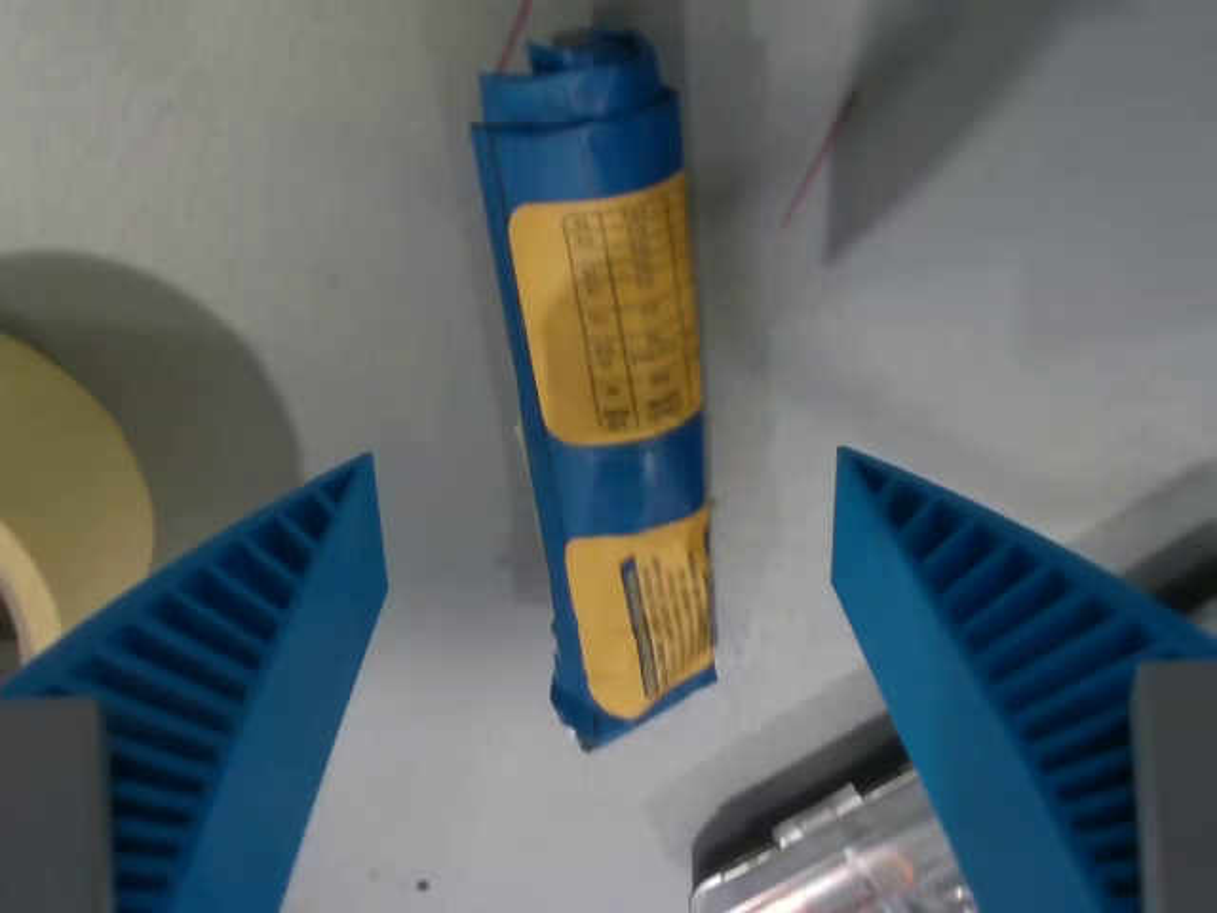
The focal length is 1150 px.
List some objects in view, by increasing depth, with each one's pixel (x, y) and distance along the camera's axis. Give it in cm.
- blue wrapped package: [579, 158], 20.7 cm
- masking tape roll: [77, 522], 23.7 cm
- clear plastic object: [885, 849], 29.6 cm

